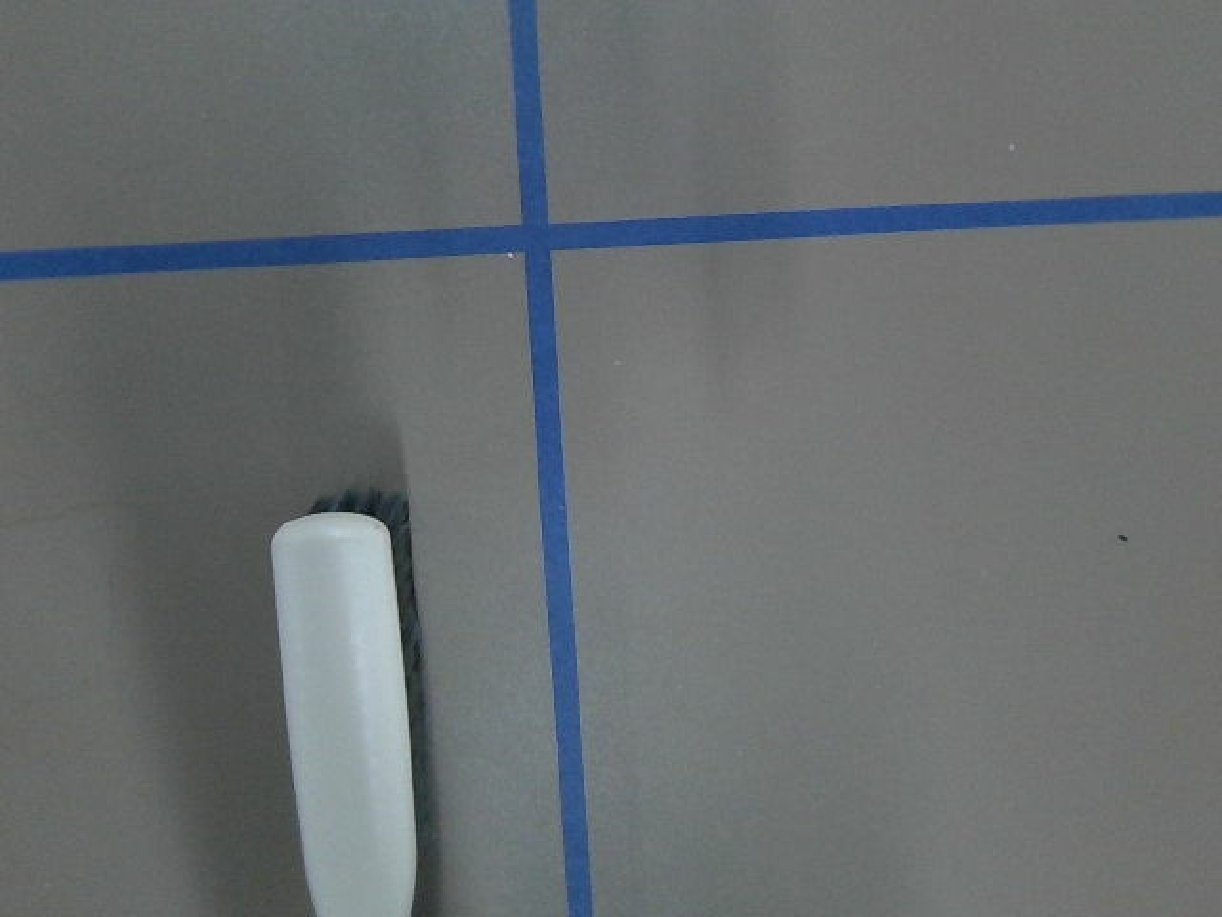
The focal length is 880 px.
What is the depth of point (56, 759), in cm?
33.5
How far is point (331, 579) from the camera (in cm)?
28.1
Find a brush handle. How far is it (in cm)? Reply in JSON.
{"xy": [333, 564], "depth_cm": 28.1}
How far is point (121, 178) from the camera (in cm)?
31.7
